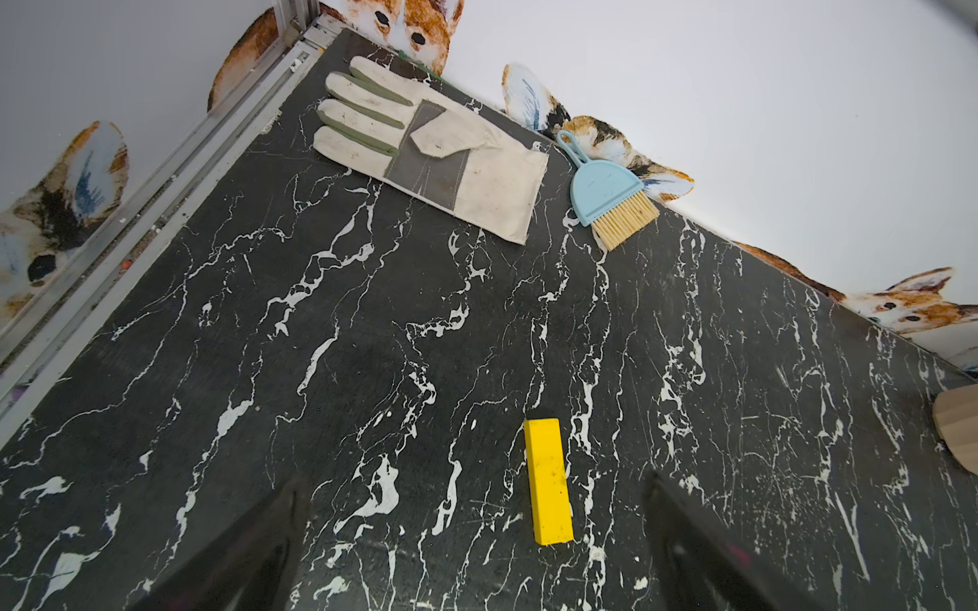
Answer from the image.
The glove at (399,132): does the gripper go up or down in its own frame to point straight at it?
up
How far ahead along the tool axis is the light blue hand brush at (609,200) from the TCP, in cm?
37.3 cm
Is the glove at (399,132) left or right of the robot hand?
left
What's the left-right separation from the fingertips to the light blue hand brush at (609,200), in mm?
right 165 mm
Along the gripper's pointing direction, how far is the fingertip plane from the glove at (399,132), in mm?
346 mm
